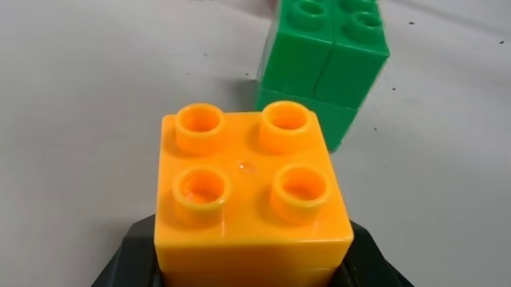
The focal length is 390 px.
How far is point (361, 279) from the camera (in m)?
0.067
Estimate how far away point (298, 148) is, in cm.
7.6
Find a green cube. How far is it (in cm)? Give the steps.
Location: (360, 54)
Edge pixels: (334, 44), (389, 54)
Apparent size = √((389 − 334)² + (54 − 44)²) = 56 px
True size ≈ 1.6 cm
Depth = focal length × true size / apparent size = 390 × 1.6 / 56 = 11.1 cm
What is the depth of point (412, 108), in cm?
15.1
